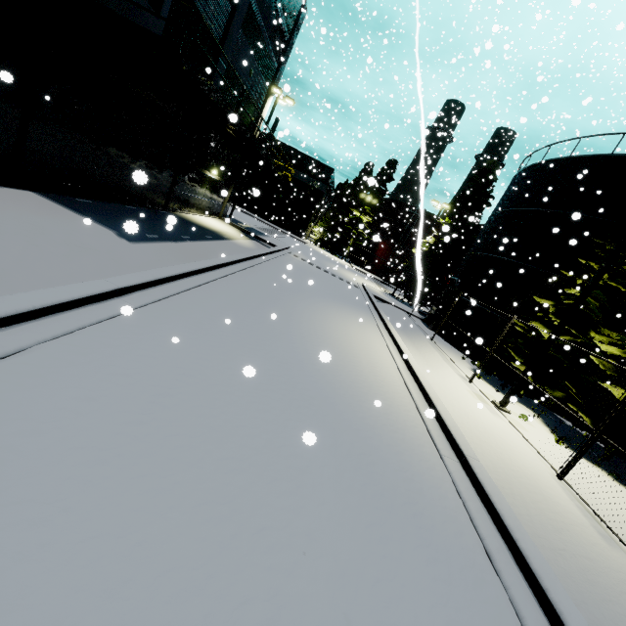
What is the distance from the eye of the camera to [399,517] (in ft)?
13.5

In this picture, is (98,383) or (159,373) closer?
(98,383)

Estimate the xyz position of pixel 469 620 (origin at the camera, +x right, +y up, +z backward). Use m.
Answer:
(1.63, -3.19, -3.25)

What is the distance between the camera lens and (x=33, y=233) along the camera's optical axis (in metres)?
6.64

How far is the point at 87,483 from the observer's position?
108 inches

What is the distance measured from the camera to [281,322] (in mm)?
9094

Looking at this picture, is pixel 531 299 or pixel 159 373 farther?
pixel 531 299

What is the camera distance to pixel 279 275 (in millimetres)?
15305

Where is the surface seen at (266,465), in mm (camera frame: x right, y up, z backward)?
(-578, -1892, -3893)

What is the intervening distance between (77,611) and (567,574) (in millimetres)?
6557

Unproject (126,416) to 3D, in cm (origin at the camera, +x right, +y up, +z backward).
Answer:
(-214, -118, -359)

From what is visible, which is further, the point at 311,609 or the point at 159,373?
the point at 159,373

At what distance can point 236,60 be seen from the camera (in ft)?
53.5

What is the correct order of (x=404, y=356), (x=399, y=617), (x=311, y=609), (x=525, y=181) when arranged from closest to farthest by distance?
1. (x=311, y=609)
2. (x=399, y=617)
3. (x=404, y=356)
4. (x=525, y=181)

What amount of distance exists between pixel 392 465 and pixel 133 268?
766cm

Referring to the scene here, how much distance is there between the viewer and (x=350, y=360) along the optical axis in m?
8.88

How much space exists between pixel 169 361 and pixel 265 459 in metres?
2.18

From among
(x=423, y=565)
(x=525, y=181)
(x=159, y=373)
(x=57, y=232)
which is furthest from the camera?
(x=525, y=181)

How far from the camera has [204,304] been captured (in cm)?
764

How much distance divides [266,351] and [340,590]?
4.49 m

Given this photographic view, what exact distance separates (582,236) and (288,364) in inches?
677

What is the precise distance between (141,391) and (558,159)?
2344 centimetres

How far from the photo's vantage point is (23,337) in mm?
3820
